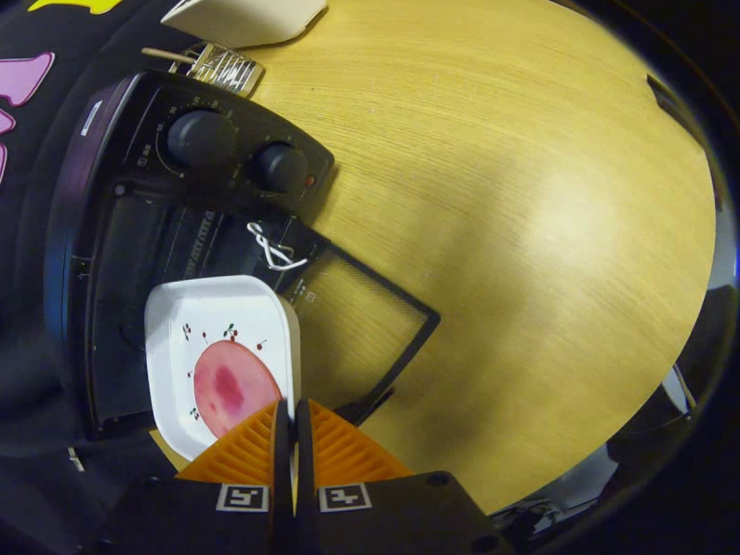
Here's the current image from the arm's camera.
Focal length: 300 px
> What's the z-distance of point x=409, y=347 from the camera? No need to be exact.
240 mm
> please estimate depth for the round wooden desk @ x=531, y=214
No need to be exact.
205 mm
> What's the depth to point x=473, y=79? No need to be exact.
204 mm
